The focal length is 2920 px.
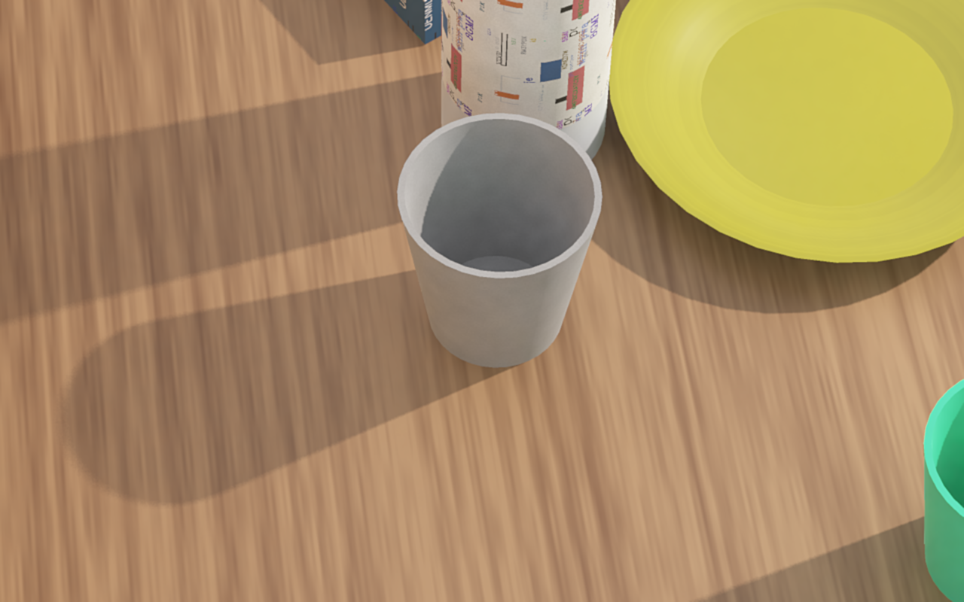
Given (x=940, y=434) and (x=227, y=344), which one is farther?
(x=227, y=344)

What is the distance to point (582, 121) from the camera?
1.305 m

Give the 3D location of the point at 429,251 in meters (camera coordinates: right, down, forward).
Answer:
(-0.022, -0.020, 1.202)

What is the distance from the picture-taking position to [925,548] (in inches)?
47.77

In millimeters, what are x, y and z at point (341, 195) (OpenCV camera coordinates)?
(-64, -48, 1326)

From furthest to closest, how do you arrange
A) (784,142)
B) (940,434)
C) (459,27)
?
(784,142) → (459,27) → (940,434)

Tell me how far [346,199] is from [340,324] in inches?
2.71

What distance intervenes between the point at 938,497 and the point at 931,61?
292 mm

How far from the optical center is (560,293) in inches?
48.54

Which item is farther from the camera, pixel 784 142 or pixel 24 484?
pixel 784 142

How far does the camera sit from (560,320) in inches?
49.92

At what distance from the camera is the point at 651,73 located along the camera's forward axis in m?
1.350

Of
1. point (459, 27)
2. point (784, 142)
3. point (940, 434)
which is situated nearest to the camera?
point (940, 434)

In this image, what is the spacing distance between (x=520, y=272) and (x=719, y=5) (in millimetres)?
243

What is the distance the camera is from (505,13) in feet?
4.035

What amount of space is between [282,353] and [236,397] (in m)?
0.030

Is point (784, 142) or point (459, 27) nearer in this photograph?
point (459, 27)

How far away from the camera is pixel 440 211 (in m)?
1.267

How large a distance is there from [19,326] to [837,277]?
0.364 metres

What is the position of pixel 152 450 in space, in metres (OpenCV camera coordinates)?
(-0.141, 0.064, 1.248)

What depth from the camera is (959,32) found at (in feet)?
4.500

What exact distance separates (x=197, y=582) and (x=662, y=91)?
1.061 feet

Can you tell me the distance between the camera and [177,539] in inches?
48.19
